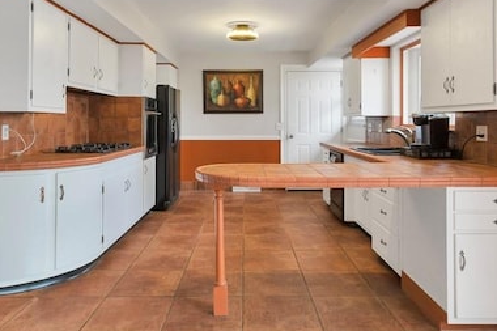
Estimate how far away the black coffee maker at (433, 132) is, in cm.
303.9
